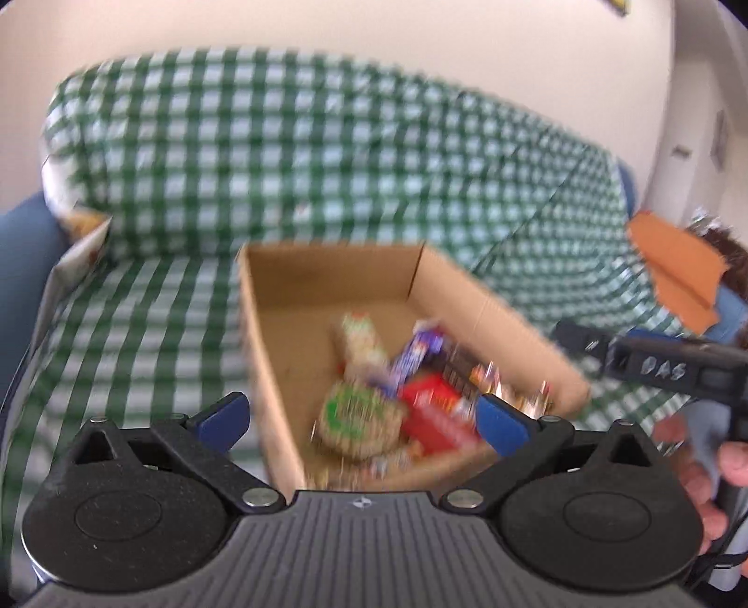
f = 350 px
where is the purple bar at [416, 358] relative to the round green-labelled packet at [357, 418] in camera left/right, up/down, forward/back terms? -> right 7.0 cm; up 4.5 cm; forward 10.2 cm
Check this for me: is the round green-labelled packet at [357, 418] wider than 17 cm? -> no
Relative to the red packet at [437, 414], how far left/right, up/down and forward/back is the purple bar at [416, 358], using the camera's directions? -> left 1.2 cm; up 5.0 cm; forward 7.7 cm
